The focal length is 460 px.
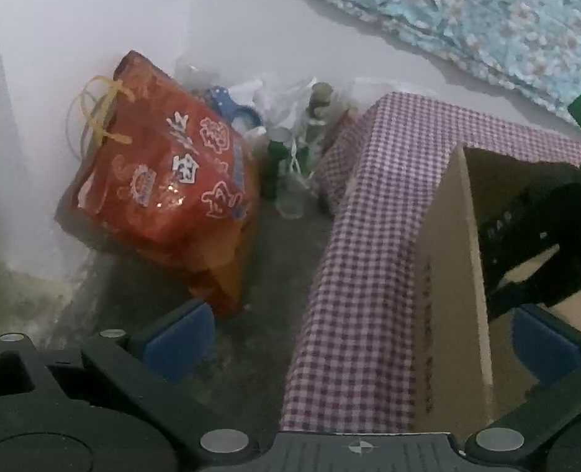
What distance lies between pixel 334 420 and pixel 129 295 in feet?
2.22

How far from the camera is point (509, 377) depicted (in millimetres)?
313

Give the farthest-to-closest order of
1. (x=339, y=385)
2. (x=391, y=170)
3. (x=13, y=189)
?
(x=13, y=189), (x=391, y=170), (x=339, y=385)

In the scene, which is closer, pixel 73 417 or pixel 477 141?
pixel 73 417

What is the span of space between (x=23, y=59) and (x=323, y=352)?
0.56 metres

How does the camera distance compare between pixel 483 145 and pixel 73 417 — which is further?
pixel 483 145

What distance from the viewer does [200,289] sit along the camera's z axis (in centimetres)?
85.4

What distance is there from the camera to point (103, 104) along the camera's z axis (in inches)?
27.49

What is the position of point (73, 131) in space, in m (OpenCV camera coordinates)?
(-0.382, -0.171, 0.732)

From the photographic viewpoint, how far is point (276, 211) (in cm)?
106.4

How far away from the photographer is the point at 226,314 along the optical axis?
88.2 cm

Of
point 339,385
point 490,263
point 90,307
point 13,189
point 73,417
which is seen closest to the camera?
point 73,417

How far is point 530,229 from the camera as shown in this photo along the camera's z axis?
0.688ft

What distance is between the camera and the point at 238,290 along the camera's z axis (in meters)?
0.87

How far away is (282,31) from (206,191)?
1.597 feet

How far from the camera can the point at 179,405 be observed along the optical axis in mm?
77

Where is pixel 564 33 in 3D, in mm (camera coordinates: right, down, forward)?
(570, -427, 791)

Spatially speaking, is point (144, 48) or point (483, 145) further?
point (144, 48)

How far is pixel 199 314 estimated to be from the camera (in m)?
0.13

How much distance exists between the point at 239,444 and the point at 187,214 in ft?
2.21

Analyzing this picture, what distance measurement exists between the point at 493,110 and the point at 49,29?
947 millimetres

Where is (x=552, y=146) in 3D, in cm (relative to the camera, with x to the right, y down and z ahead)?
(33.3, -11.3, 52.1)

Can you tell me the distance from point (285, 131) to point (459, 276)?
31.32 inches
